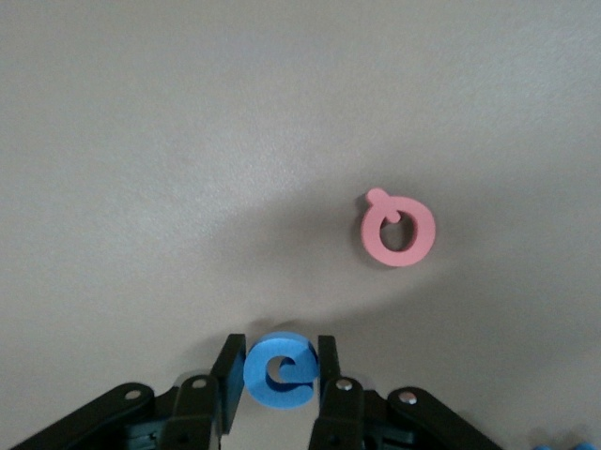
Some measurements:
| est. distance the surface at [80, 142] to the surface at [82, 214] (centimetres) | 4 |
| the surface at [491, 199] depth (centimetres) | 17 |
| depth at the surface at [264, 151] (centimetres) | 17 |
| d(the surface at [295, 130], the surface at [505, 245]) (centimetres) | 11 |
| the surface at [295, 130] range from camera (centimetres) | 17 |
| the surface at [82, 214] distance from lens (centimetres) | 18 |
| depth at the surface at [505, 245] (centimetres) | 17 |
